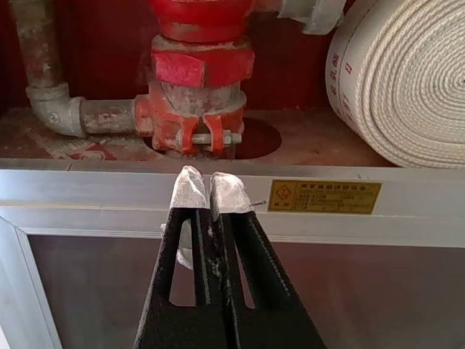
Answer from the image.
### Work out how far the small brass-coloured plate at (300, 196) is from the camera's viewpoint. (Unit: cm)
35.2 centimeters

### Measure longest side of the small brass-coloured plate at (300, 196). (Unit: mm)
93 millimeters

